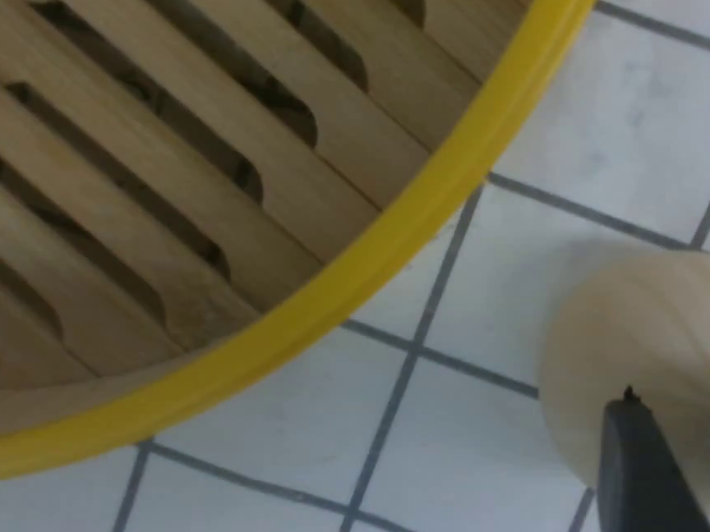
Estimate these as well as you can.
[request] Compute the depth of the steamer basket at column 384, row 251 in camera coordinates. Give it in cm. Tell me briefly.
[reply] Maybe 9.6 centimeters.
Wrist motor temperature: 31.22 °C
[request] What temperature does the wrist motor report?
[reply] The wrist motor reports 31.22 °C.
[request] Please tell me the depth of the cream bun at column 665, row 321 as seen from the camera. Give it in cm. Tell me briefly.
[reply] The camera is 12.9 centimeters from the cream bun at column 665, row 321.
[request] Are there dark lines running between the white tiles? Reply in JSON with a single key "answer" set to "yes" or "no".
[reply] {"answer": "yes"}
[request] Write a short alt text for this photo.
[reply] A slatted wooden steamer with a yellow rim and a pale, rounded bun-like object sit on a white tiled surface, seen from above.
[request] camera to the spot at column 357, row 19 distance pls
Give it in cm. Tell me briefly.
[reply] 13.2 centimeters.
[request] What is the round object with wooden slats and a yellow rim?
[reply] It looks like a bamboo steamer basket.
